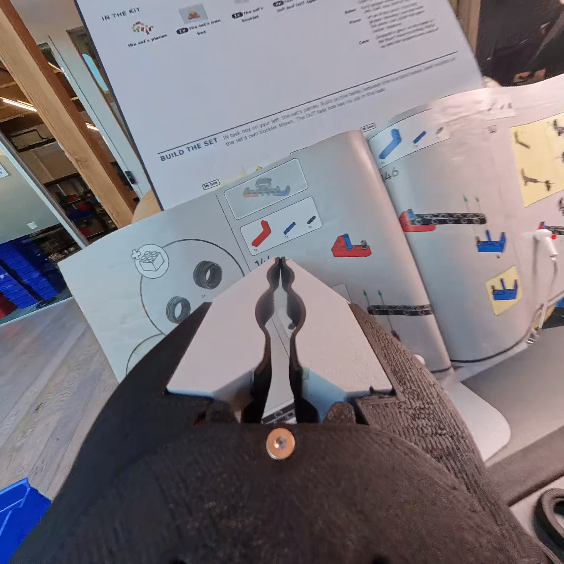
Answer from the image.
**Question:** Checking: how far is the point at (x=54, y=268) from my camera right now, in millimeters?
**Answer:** Around 3723 millimeters

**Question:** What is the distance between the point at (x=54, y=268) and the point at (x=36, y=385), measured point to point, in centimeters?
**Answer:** Around 271.9 centimeters

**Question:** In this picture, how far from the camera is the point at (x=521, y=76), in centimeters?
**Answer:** Around 37.8 centimeters

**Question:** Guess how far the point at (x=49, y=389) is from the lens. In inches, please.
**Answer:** Around 68.6 inches

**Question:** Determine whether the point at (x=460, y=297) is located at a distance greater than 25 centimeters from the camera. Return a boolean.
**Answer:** False

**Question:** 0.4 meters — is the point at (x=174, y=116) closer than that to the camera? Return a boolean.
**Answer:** True

